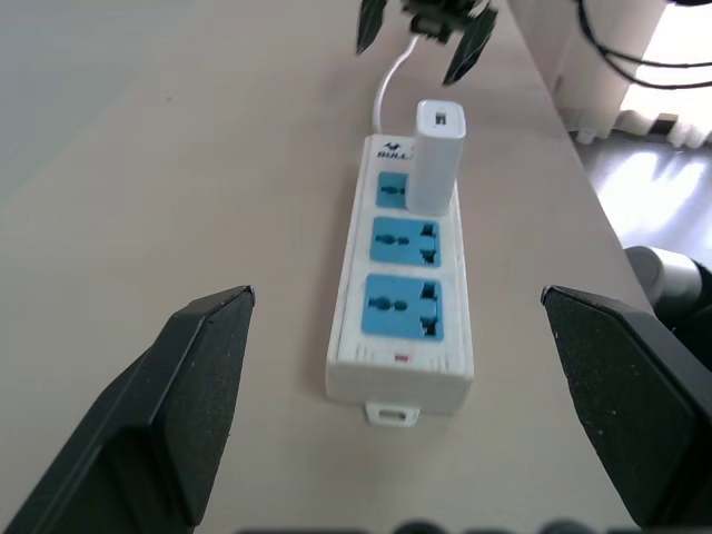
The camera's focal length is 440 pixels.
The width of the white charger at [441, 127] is 2.1 cm.
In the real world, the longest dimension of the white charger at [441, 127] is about 5.4 cm.
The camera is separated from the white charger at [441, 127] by 19.6 cm.
